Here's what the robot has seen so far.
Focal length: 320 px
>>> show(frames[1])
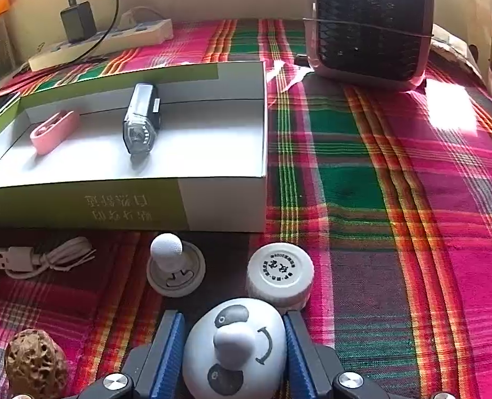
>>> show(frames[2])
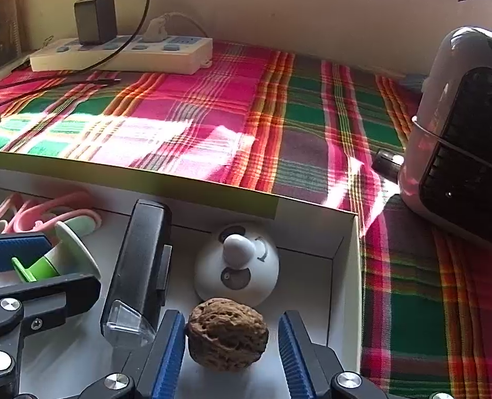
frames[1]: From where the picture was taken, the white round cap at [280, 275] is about one hundred twenty-two millimetres away.
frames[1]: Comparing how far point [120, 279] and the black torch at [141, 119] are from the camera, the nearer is point [120, 279].
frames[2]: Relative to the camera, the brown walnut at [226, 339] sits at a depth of one hundred one millimetres.
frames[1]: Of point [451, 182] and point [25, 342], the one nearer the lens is point [25, 342].
